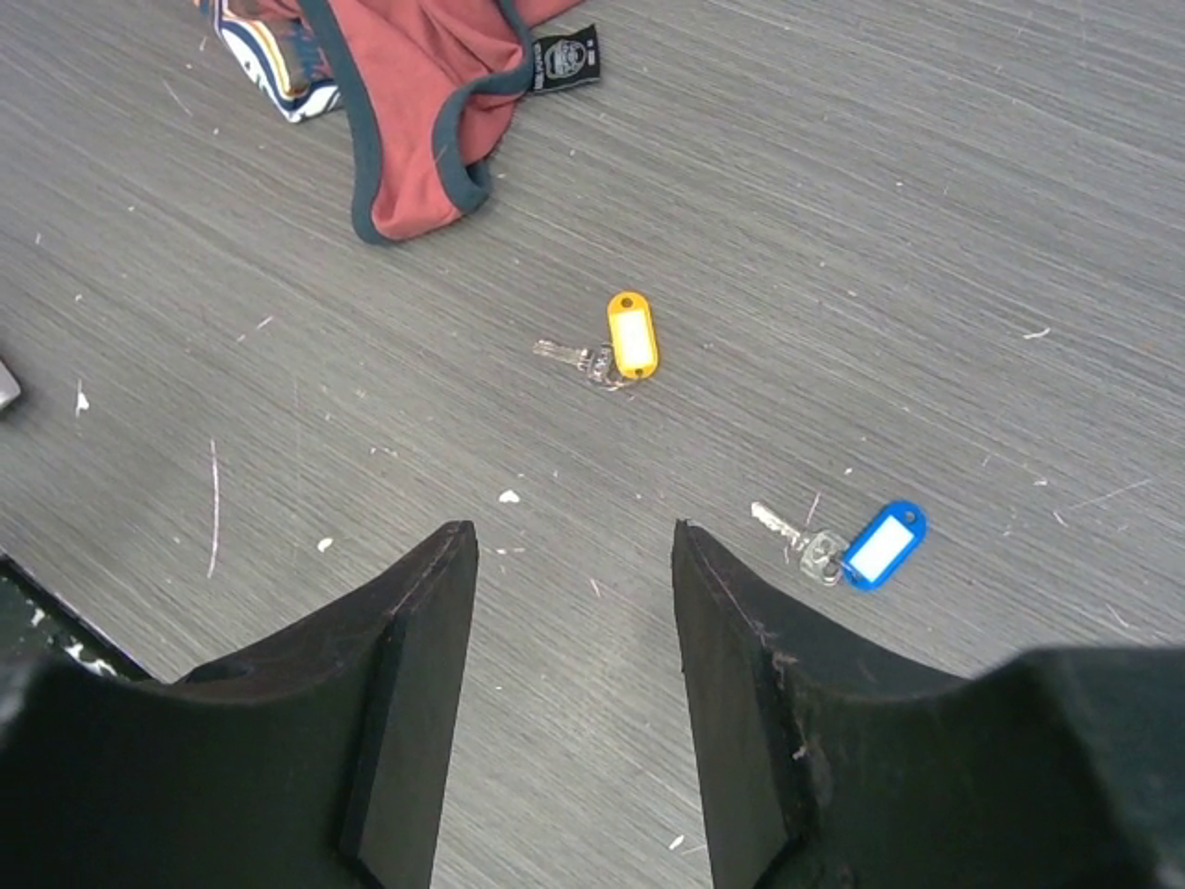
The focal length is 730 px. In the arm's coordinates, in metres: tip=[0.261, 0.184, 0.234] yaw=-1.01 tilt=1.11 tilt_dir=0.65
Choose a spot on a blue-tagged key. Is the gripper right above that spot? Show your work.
Blue-tagged key: pixel (878, 547)
Going straight down, the gripper lands at: (655, 586)
Offset right in the image ≈ 0.105 m
Offset up in the image ≈ 0.017 m
Image right, in the arm's axes = (cos(yaw), sin(yaw)) = (cos(-1.01), sin(-1.01)) = (0.532, -0.847)
Image up, in the arm's axes = (-sin(yaw), cos(yaw)) = (0.847, 0.532)
Move = offset right × image right + offset up × image up = 0.105 × (0.532, -0.847) + 0.017 × (0.847, 0.532) = (0.070, -0.080) m
Target = tip + move = (0.261, 0.184) + (0.070, -0.080) = (0.331, 0.104) m
Distance to move = √(0.070² + (-0.080)²) = 0.106 m
Lined up (within 0.02 m)? 0.106 ≥ 0.02, so no
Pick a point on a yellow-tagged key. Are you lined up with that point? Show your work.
Yellow-tagged key: pixel (630, 339)
Going straight down, the gripper lands at: (655, 586)
Offset right in the image ≈ -0.009 m
Offset up in the image ≈ 0.125 m
Image right, in the arm's axes = (cos(yaw), sin(yaw)) = (cos(-1.01), sin(-1.01)) = (0.532, -0.847)
Image up, in the arm's axes = (-sin(yaw), cos(yaw)) = (0.847, 0.532)
Move = offset right × image right + offset up × image up = -0.009 × (0.532, -0.847) + 0.125 × (0.847, 0.532) = (0.101, 0.074) m
Target = tip + move = (0.261, 0.184) + (0.101, 0.074) = (0.362, 0.258) m
Distance to move = √(0.101² + 0.074²) = 0.125 m
Lined up (within 0.02 m)? 0.125 ≥ 0.02, so no
